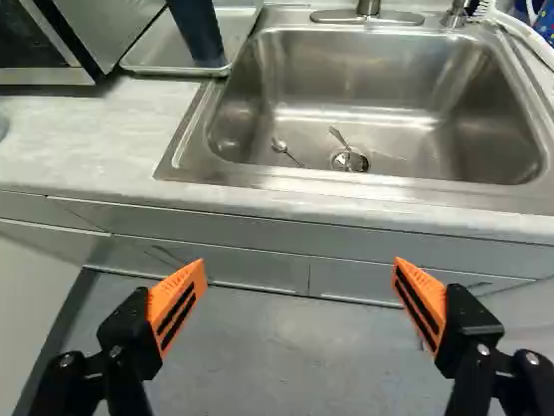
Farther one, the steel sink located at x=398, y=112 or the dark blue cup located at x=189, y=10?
steel sink
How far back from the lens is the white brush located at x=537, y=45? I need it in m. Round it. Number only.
0.42
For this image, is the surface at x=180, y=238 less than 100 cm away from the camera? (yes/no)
Yes.
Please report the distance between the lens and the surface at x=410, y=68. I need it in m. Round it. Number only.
0.56
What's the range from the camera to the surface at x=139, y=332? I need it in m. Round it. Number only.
0.12
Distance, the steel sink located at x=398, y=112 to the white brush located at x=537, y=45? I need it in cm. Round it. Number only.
29
